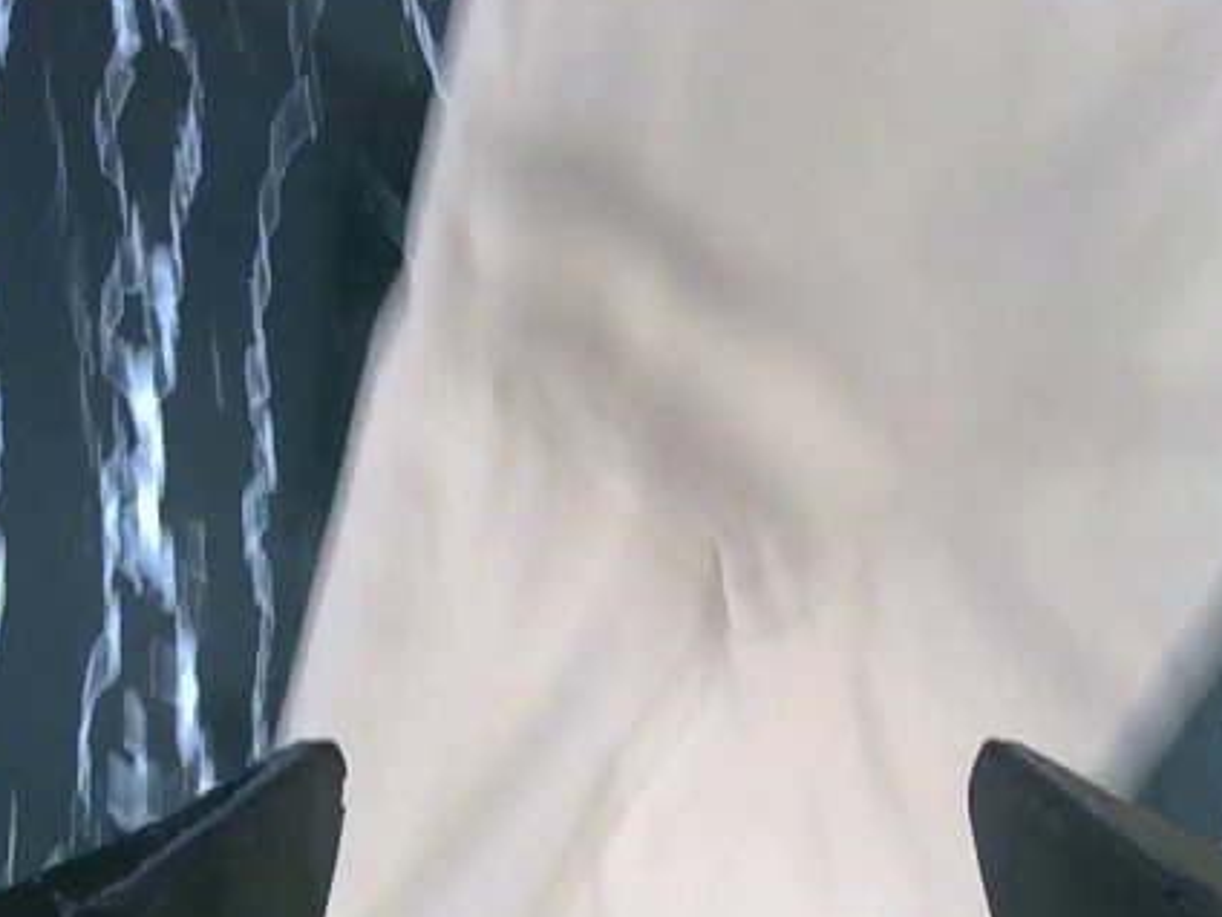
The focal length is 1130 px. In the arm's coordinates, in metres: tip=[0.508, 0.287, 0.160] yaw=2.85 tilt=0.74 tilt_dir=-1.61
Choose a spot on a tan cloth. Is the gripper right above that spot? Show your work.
Tan cloth: pixel (900, 286)
Going straight down, the gripper lands at: (783, 612)
Offset right in the image ≈ 0.027 m
Offset up in the image ≈ 0.078 m
Image right, in the arm's axes = (cos(yaw), sin(yaw)) = (cos(2.85), sin(2.85)) = (-0.958, 0.287)
Image up, in the arm's axes = (-sin(yaw), cos(yaw)) = (-0.287, -0.958)
Move = offset right * image right + offset up * image up = 0.027 * (-0.958, 0.287) + 0.078 * (-0.287, -0.958) = (-0.048, -0.067) m
Target = tip + move = (0.508, 0.287) + (-0.048, -0.067) = (0.460, 0.220) m
Length of the move = sqrt((-0.048)^2 + (-0.067)^2) = 0.082 m
Lined up (within 0.02 m)? 0.082 >= 0.02, so no
